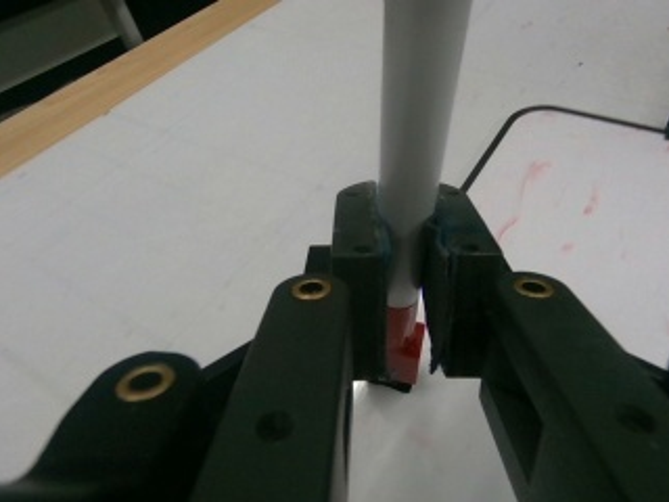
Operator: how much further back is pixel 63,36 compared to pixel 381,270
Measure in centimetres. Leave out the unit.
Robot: 135.3
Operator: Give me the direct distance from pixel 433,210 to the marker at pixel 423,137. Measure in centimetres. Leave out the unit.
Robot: 2.1
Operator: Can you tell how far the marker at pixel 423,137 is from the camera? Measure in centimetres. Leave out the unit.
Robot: 7.9
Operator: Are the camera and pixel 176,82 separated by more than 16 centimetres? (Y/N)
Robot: Y
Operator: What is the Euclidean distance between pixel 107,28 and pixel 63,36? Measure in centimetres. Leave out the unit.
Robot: 13.1
